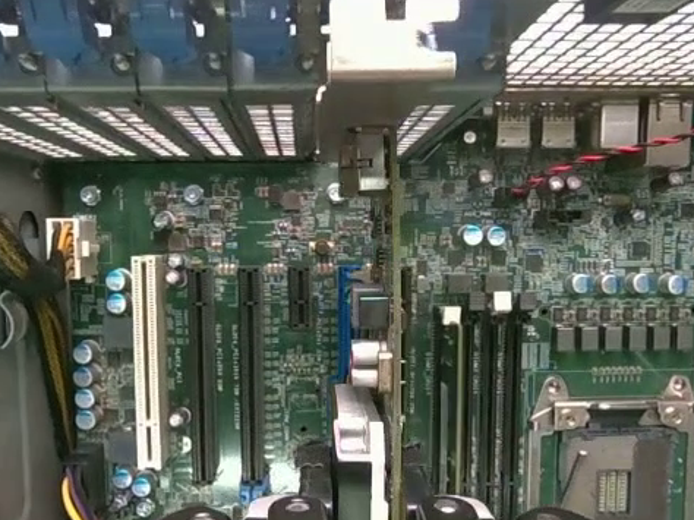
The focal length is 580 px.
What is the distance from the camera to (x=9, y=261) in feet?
0.538

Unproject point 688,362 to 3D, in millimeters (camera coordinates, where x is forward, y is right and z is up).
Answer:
(250, 147, -44)

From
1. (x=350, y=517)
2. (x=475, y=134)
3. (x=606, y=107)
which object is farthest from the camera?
(x=475, y=134)

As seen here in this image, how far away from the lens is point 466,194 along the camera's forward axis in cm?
24.2

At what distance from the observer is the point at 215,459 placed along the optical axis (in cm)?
23.4

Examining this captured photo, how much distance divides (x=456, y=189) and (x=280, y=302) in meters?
0.086

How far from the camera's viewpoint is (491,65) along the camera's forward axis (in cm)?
13.1

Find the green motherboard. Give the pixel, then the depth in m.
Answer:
[270,223], 0.236 m

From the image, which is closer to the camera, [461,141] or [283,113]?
[283,113]

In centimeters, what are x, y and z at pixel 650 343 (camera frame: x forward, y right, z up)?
(24.5, 12.8, -3.5)

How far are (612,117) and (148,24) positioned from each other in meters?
0.170

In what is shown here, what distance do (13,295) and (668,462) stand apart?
26.9 cm

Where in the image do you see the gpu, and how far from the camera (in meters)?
[363, 443], 0.130 meters

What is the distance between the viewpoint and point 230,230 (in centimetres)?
23.5

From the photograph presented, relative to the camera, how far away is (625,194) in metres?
0.246

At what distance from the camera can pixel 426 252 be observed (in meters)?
0.241

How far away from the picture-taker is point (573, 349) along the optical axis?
24.0 centimetres

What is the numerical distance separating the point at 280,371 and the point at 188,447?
0.050 m

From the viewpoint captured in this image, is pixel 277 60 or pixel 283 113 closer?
pixel 277 60
